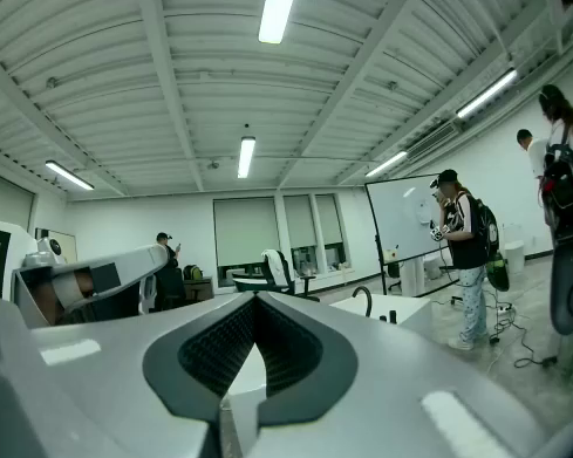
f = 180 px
What's the distance to pixel x=417, y=255 from the camera position?

Around 173 centimeters.

Pixel x=213, y=227 or pixel x=391, y=225: which one is farther away from the camera?

Pixel x=213, y=227.

Judging from the image, how far is pixel x=394, y=68 from pixel x=353, y=214?

Around 380 centimeters.

how far is pixel x=102, y=163 from pixel x=417, y=255 in real life

Around 482 centimeters.

distance camera pixel x=102, y=163

Around 197 centimeters.

Estimate the distance between the camera and pixel x=394, y=68.

Around 144 centimeters.

